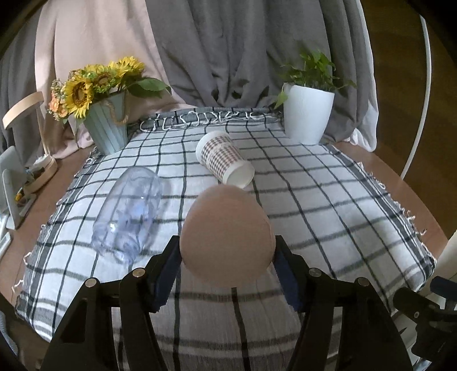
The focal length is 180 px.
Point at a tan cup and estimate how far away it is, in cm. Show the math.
Position in the image: (227, 231)
Edge pixels: (185, 220), (273, 255)
Size in the image = √((273 − 185)² + (255 − 220)²) = 95 px
True size ≈ 5.5 cm
Distance = focal length × true size / size in the image = 180 × 5.5 / 95 = 10.4 cm
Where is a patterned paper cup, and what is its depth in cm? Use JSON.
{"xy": [224, 160], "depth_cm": 25.7}
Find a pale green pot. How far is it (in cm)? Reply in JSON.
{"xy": [107, 125], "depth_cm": 35.9}
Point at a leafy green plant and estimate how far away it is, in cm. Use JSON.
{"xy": [313, 70], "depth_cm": 30.8}
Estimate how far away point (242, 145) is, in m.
0.40
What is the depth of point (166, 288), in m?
0.07
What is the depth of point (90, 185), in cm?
29.9
